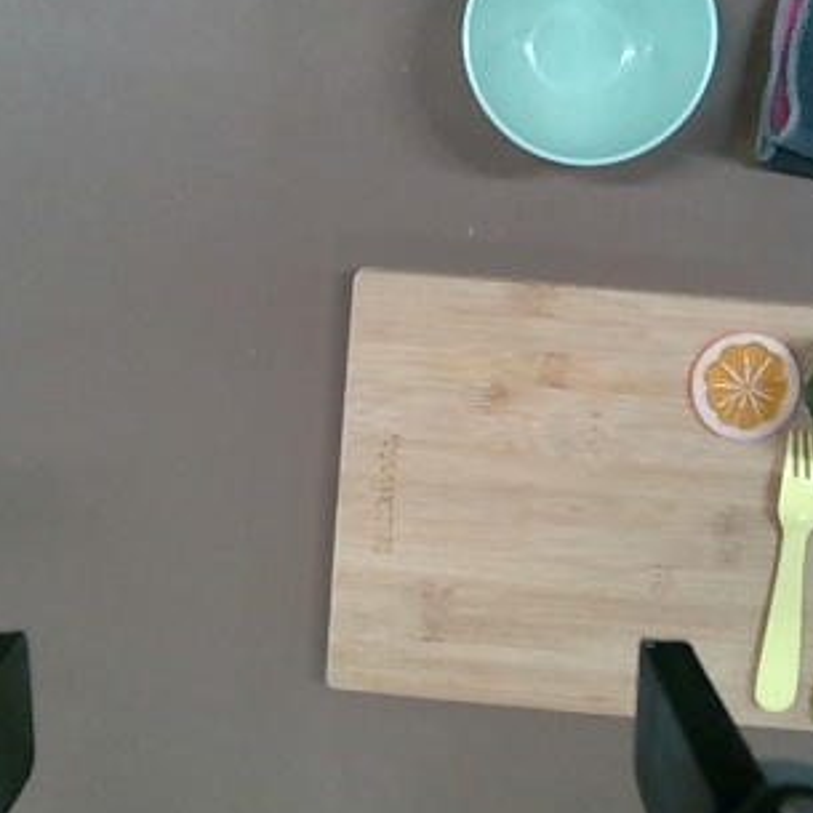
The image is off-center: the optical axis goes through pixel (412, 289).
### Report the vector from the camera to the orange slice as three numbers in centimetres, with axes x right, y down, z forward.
(17.6, 4.8, 54.5)

